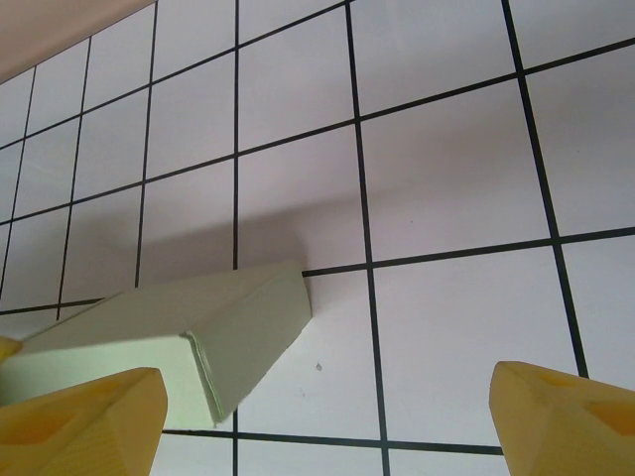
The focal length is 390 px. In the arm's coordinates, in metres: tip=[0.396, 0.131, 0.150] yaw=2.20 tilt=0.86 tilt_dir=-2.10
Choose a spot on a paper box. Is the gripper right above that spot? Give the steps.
Paper box: at (214, 331)
Where the gripper would land: (432, 372)
Error right in the image ~ -0.070 m
Error up in the image ~ 0.019 m
Image right, in the arm's axes = (cos(yaw), sin(yaw)) = (cos(2.20), sin(2.20)) = (-0.589, 0.808)
Image up, in the arm's axes = (-sin(yaw), cos(yaw)) = (-0.808, -0.589)
Move = error right * image right + error up * image up = -0.070 * (-0.589, 0.808) + 0.019 * (-0.808, -0.589) = (0.026, -0.068) m
Target = tip + move = (0.396, 0.131) + (0.026, -0.068) = (0.422, 0.063) m
Length of the move = sqrt(0.026**2 + (-0.068)**2) = 0.073 m
Lined up (within 0.02 m)? 0.073 >= 0.02, so no
